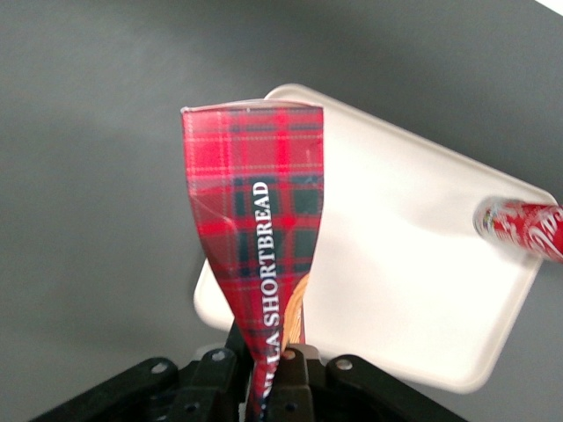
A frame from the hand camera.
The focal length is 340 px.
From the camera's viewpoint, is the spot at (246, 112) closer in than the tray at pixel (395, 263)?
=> Yes
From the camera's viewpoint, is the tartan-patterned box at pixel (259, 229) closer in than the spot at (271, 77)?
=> Yes
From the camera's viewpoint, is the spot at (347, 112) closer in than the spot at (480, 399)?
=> Yes
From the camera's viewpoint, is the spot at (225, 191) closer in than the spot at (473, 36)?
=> Yes
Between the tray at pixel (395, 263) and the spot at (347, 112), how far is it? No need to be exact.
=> Roughly 0.18 m
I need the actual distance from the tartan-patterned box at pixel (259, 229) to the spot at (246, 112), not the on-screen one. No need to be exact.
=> Roughly 0.03 m
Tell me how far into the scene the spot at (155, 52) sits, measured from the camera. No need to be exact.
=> Roughly 0.33 m
